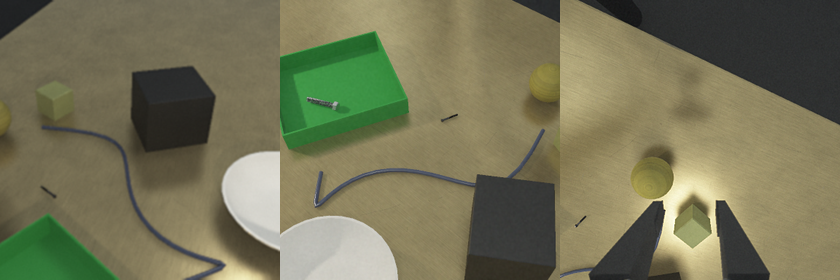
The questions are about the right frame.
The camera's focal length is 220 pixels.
Determine the vertical component, in the gripper camera image, of the bolt at column 581, row 221's offset from the gripper's pointing line. Answer in inches. Return JSON. Positive means up.
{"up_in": -5.2}
Work out whether, in its camera frame, the gripper shifts up or down to point straight at the block at column 692, row 226. Return JSON.
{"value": "down"}
depth from camera for the ball at column 651, row 178
Answer in inches. Return JSON.
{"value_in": 10.7}
Gripper needs to go left or right to reach the bolt at column 581, row 221? Return JSON.
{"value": "left"}
Horizontally speaking, is the ball at column 651, row 178 right of the tool tip? Return JSON.
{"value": false}
Tell me whether the jaws would still fall short of the bolt at column 581, row 221 once pushed 10 inches along their axis. Return JSON.
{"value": false}
